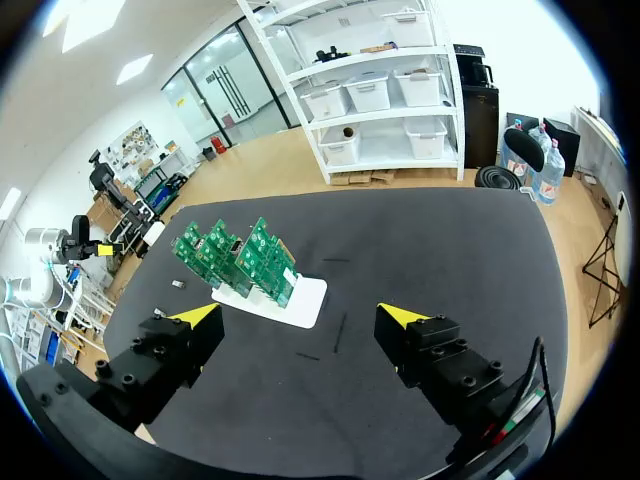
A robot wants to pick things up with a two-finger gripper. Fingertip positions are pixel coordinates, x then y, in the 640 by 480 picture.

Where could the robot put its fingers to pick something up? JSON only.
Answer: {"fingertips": [[245, 283], [268, 229]]}

